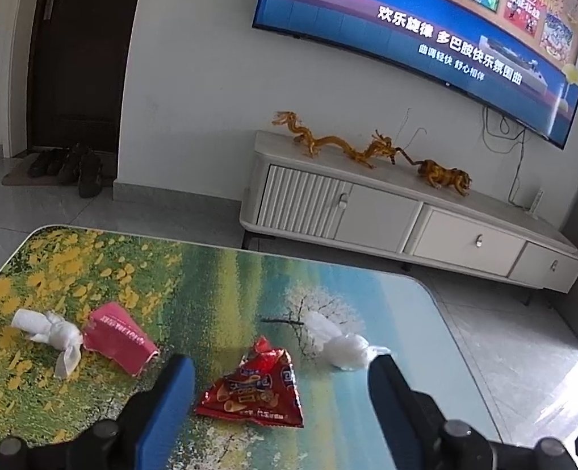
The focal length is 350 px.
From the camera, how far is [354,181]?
116.6 cm

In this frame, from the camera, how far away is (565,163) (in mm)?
1460

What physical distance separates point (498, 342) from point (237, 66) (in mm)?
1505

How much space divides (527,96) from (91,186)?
6.658ft

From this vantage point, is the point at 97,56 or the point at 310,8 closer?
the point at 310,8

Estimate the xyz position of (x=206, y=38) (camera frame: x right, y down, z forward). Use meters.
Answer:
(-0.304, -0.756, 1.153)

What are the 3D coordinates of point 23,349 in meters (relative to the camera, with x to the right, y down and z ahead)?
(-0.247, 0.100, 0.241)

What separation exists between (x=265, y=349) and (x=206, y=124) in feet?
4.002

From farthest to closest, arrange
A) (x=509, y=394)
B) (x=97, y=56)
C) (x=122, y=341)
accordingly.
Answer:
(x=97, y=56) → (x=509, y=394) → (x=122, y=341)

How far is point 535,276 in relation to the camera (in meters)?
1.425

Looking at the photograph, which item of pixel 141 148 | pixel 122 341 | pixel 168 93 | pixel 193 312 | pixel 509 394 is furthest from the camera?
pixel 141 148

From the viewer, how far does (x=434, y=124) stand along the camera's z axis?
135.0 centimetres

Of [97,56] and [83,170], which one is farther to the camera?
[97,56]

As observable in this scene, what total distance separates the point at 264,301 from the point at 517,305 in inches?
65.83

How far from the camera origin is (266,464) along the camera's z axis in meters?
0.221

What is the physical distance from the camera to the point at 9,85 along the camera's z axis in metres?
1.452

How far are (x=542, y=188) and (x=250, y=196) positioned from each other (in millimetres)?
1554

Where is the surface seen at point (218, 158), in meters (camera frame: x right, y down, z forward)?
(-0.285, -0.315, 1.392)

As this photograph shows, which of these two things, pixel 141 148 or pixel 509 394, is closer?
pixel 509 394

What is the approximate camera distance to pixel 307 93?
126.9 cm

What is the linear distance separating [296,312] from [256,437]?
167 millimetres

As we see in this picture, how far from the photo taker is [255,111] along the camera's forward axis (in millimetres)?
1298

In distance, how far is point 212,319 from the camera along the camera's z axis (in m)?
0.345
